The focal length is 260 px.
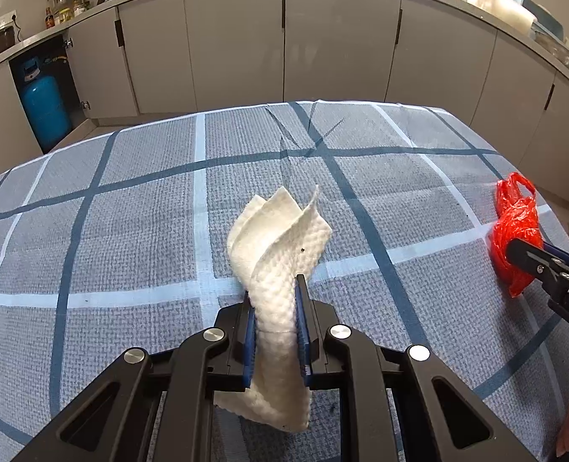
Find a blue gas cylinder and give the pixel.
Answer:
(44, 107)

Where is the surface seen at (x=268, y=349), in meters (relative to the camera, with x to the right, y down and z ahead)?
(-0.006, 0.045, 0.092)

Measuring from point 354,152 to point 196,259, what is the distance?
159 millimetres

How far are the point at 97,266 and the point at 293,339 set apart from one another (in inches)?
5.22

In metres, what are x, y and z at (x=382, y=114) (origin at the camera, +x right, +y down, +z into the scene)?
(0.119, -0.138, 0.275)

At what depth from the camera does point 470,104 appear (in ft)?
2.62

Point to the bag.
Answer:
(516, 212)

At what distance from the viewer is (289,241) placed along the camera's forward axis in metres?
0.11

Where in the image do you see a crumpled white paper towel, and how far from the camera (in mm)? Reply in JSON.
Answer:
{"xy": [276, 237], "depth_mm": 99}

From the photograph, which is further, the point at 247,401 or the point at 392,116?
the point at 392,116

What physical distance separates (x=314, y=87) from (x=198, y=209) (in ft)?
3.23

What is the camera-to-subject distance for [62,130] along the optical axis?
1089 mm

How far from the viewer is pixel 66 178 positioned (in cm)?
19.2

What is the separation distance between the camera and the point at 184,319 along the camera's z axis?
121 millimetres

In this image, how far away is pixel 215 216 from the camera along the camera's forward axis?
0.16 m

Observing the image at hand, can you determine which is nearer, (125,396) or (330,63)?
(125,396)

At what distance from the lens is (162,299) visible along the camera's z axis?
12.7 centimetres

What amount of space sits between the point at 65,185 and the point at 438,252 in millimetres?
325

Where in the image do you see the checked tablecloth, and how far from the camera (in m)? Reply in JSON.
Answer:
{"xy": [107, 216], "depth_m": 0.162}

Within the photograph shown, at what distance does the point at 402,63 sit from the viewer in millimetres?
772

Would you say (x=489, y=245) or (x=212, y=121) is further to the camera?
(x=212, y=121)
